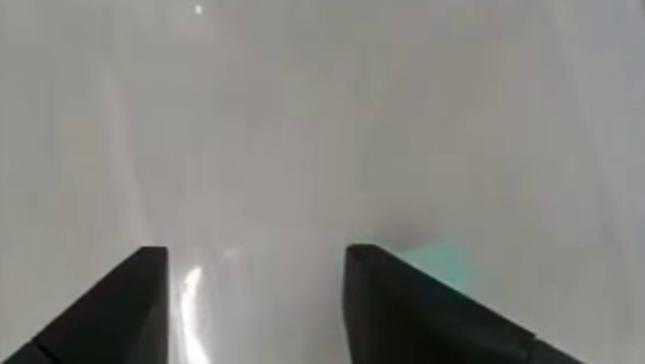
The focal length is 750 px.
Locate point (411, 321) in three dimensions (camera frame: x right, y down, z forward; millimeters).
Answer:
(9, 15, 84)

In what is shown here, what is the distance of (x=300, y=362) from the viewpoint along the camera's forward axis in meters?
0.316

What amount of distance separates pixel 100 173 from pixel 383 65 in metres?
0.135

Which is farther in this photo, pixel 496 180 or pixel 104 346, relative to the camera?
pixel 496 180

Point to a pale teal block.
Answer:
[434, 263]

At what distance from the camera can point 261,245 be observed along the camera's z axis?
324mm

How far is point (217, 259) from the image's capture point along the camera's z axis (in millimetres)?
323

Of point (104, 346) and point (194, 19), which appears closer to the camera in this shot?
point (104, 346)

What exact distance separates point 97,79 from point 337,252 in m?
0.134

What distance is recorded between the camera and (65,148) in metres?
0.330

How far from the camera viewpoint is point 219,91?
1.098 feet

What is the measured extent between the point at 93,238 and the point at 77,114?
0.192 ft

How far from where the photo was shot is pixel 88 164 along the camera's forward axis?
32.9 centimetres

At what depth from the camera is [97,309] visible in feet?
0.263

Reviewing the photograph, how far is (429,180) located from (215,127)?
0.095m

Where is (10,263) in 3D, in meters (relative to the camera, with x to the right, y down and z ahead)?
(-0.141, 0.037, 0.322)

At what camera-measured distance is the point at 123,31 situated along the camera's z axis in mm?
339
